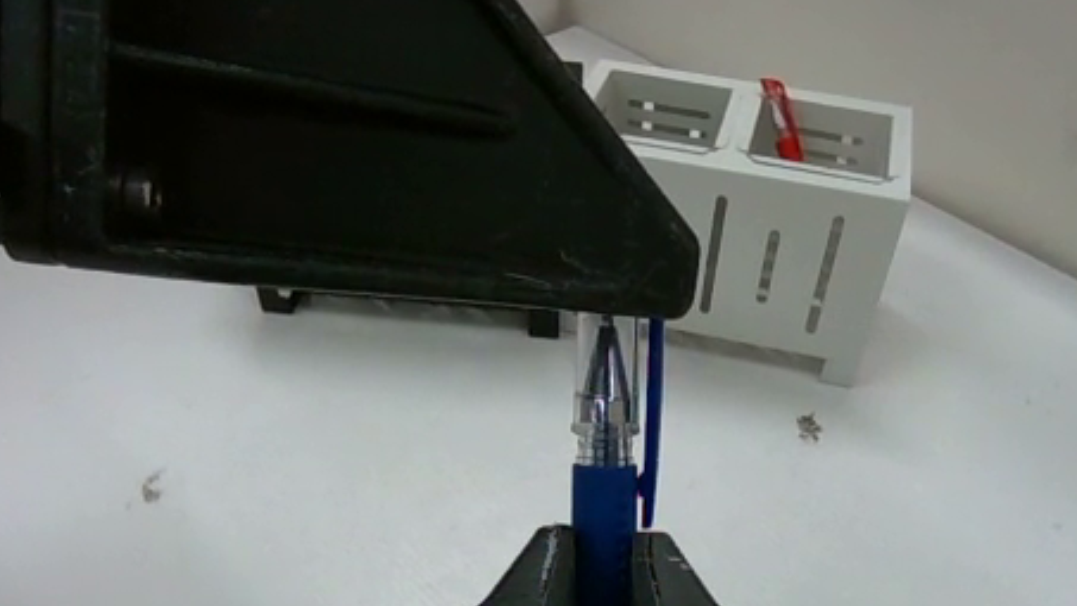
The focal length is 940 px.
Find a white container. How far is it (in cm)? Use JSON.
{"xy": [795, 234], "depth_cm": 49.5}
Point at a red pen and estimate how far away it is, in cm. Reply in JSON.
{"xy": [776, 91], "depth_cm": 52.9}
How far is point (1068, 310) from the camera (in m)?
0.62
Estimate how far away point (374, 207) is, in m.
0.12
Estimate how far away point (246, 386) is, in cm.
53.8
